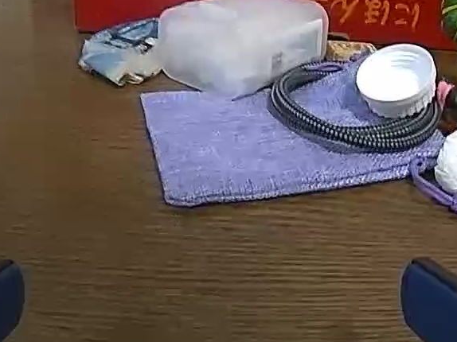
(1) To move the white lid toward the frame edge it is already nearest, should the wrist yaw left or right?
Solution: left
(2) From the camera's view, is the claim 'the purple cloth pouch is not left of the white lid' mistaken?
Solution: yes
